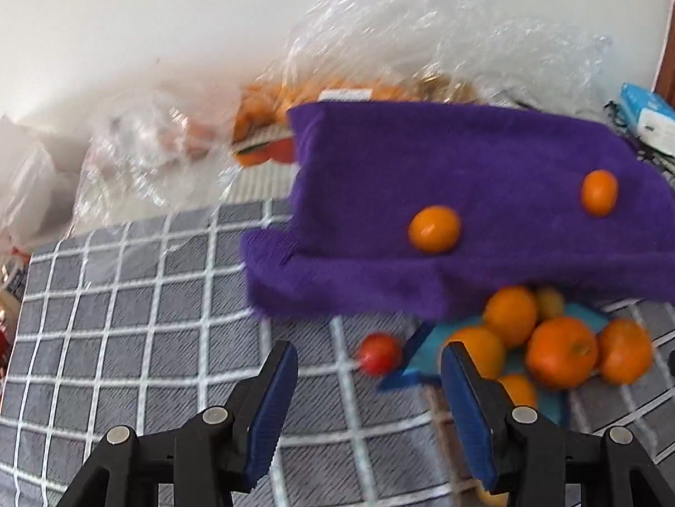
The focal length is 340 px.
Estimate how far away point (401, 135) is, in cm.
31.5
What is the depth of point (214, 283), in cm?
21.6
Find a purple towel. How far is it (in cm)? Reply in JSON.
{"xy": [459, 187], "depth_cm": 27.4}
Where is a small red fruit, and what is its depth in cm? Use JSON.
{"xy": [379, 353], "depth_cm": 16.8}
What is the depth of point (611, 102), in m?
0.434
